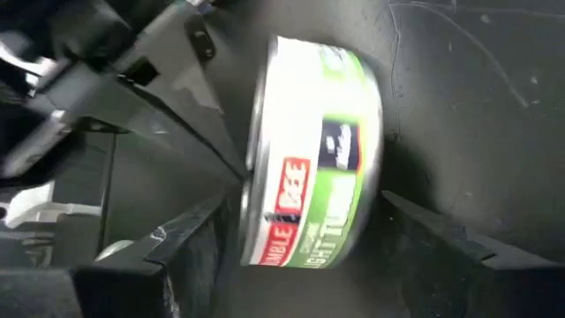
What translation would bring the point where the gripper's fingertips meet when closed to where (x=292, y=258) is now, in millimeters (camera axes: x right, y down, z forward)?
(-6, 20, 3)

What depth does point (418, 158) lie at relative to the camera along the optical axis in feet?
0.435

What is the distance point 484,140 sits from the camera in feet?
0.391

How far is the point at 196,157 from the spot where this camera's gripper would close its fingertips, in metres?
0.065

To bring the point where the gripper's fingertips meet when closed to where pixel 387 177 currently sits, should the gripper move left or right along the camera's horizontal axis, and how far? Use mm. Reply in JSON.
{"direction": "right", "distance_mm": 41}

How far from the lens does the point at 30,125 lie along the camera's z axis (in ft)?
0.434

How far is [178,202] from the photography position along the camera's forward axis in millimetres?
225

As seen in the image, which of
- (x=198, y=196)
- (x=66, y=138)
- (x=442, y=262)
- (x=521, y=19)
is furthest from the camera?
(x=198, y=196)

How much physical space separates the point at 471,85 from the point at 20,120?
20.5 cm

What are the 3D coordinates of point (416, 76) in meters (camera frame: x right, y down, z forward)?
(0.069, -0.042, 0.145)

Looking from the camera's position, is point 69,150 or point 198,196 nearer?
point 69,150

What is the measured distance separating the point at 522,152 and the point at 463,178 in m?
0.023

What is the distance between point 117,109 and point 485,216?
160 millimetres

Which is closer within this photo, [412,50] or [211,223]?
[211,223]

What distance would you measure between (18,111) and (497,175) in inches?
8.14

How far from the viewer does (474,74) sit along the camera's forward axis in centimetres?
13.0

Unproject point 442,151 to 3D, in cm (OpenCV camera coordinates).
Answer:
(7.2, -0.3, 12.8)

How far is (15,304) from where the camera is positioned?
0.112ft

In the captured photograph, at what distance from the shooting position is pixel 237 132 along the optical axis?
21.0 cm

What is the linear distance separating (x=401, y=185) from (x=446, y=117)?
0.121ft

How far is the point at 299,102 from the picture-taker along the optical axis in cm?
9.5

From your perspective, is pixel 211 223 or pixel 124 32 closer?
pixel 211 223

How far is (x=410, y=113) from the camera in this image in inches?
5.55

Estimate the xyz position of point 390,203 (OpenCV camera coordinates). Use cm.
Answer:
(3.6, 1.4, 9.3)

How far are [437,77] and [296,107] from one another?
0.087 meters

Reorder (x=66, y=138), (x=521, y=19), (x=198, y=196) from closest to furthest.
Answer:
(x=521, y=19)
(x=66, y=138)
(x=198, y=196)

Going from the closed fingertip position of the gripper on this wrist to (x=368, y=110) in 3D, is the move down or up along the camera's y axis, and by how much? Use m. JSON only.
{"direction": "up", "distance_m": 0.035}
